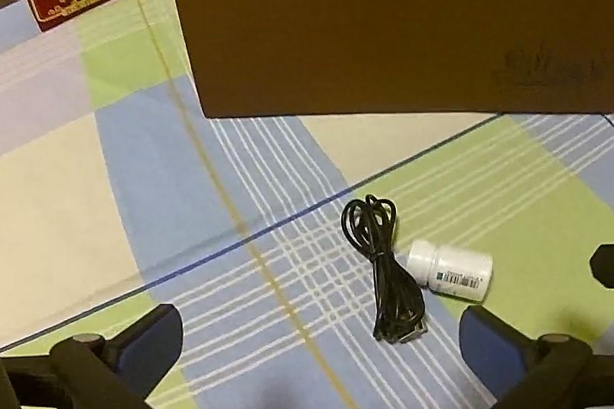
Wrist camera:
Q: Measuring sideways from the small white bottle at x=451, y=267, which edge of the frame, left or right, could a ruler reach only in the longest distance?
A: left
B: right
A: A
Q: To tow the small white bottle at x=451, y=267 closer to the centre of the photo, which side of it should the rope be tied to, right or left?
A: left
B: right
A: A
